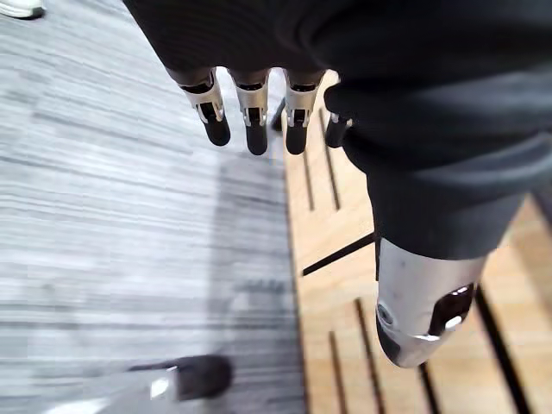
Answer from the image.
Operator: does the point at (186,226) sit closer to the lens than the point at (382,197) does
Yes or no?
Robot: no
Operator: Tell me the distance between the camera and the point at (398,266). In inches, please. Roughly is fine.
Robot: 3
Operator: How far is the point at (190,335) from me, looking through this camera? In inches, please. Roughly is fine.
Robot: 23
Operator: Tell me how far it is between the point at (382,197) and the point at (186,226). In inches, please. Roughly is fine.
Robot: 26
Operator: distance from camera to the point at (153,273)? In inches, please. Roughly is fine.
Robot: 23
